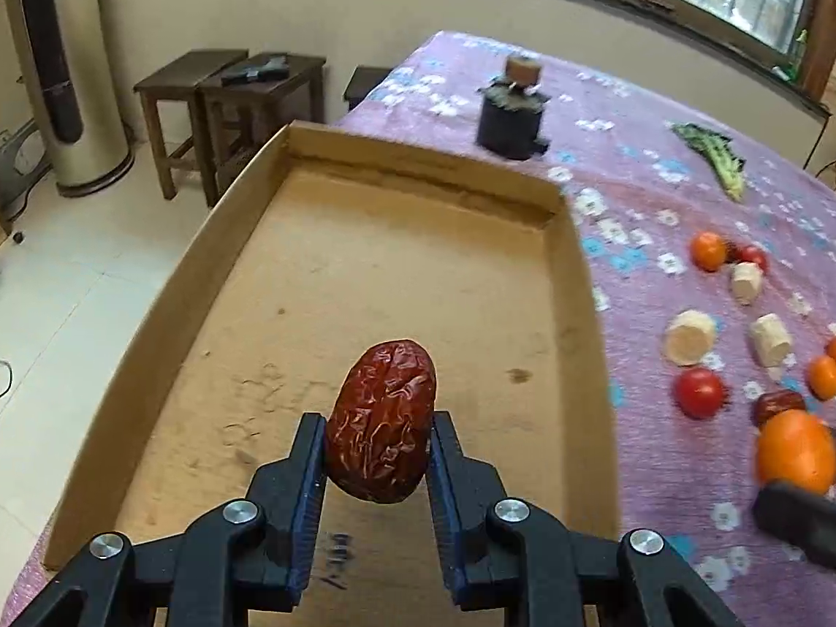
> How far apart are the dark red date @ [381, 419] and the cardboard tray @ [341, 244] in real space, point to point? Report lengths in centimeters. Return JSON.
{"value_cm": 17.9}
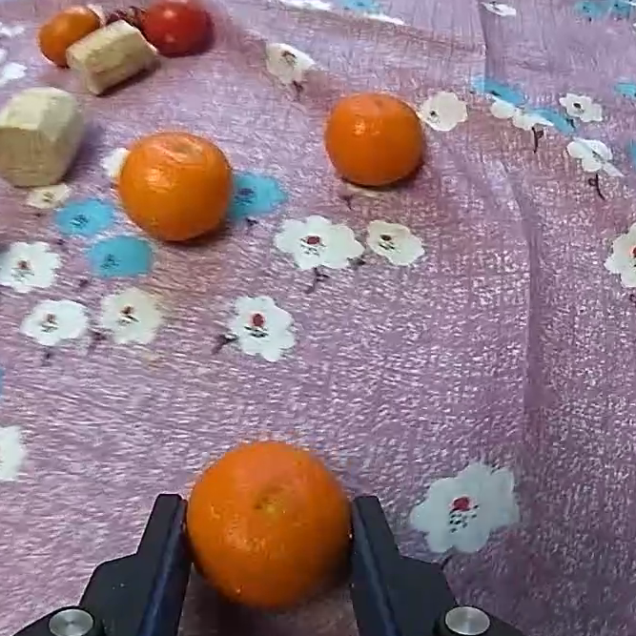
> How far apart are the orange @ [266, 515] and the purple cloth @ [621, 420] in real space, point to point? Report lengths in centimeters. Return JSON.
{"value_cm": 10.0}
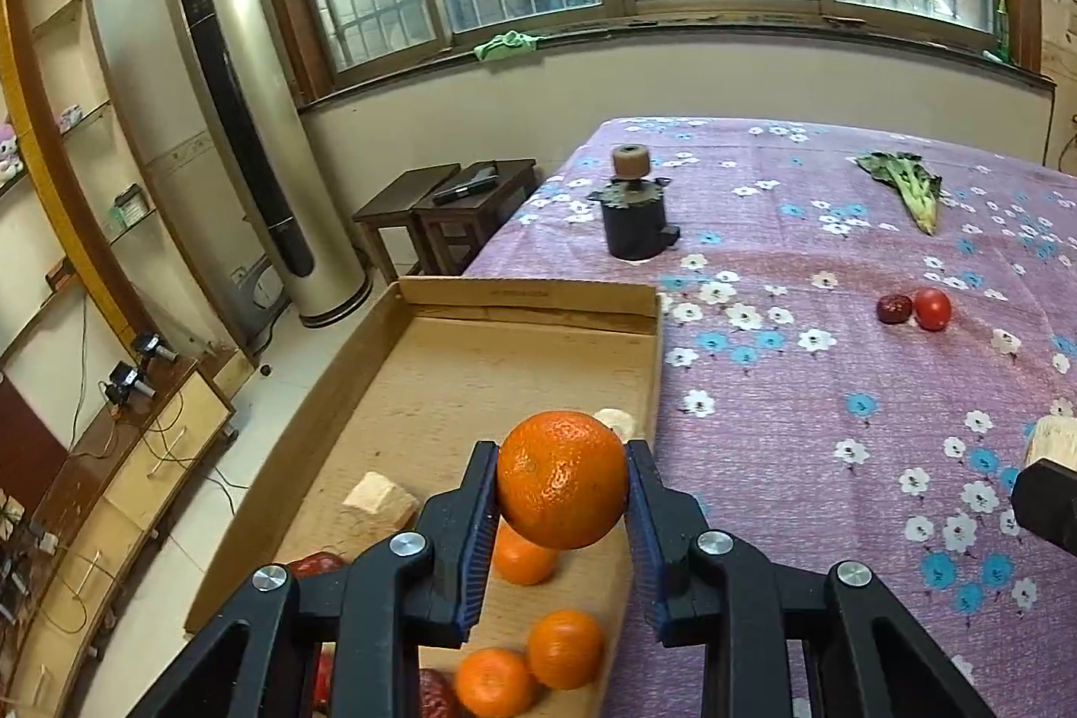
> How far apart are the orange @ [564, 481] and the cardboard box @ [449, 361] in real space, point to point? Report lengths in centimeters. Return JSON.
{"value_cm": 24.1}
